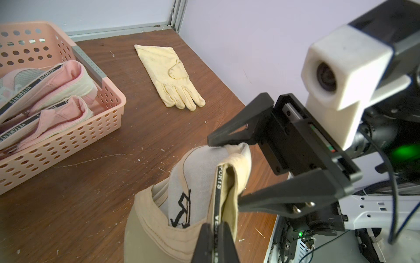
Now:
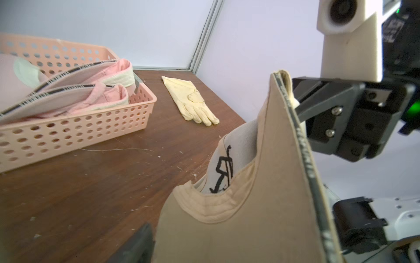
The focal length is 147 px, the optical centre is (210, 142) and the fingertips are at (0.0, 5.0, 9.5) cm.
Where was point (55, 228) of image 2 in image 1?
[43, 256]
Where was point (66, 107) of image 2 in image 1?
[15, 145]
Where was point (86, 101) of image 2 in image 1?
[36, 133]
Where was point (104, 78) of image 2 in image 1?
[52, 95]
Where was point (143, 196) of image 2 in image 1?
[126, 208]
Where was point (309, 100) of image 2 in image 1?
[273, 189]
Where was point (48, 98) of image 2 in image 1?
out of view
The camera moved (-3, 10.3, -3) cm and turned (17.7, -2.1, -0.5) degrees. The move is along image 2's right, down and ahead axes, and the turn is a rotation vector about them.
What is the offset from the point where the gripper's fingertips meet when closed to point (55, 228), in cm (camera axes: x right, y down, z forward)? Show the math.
Same point in image 1: (43, 256)
Lens distortion: small
Corrected for the turn = (43, 256) rotated by (-17.7, 2.1, 0.5) degrees = (-5, 343)
Parallax in y = 343 - 228 = 115 px
Pixels from centre = 343 - 142 = 201 px
Depth = (focal length * move down - pixels from centre * move ahead) / parallax = (147 * 10.3 - 201 * (-3)) / 115 = (1514.1 - (-603)) / 115 = 2117.1 / 115 = 18.4 cm
Right of the camera: about -19.5 cm
Down from the camera: about 10.0 cm
Offset = (right, down, depth) - fingertips = (-19.5, 10.0, 18.4) - (0.0, 5.0, 9.5) = (-19.5, 5.0, 8.9) cm
Would the fingertips close on that exact spot? no
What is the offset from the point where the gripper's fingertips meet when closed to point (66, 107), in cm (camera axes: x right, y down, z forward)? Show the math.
Same point in image 1: (15, 145)
Lens distortion: small
Corrected for the turn = (15, 145) rotated by (-17.7, 2.1, 0.5) degrees = (19, 189)
Parallax in y = 189 - 107 = 82 px
Pixels from centre = 189 - 142 = 47 px
Depth = (focal length * move down - pixels from centre * move ahead) / parallax = (147 * 10.3 - 47 * (-3)) / 82 = (1514.1 - (-141)) / 82 = 1655.1 / 82 = 20.2 cm
Right of the camera: about -19.8 cm
Down from the camera: about -4.5 cm
Offset = (right, down, depth) - fingertips = (-19.8, -4.5, 20.2) - (0.0, 5.0, 9.5) = (-19.8, -9.5, 10.7) cm
Would the fingertips close on that exact spot? no
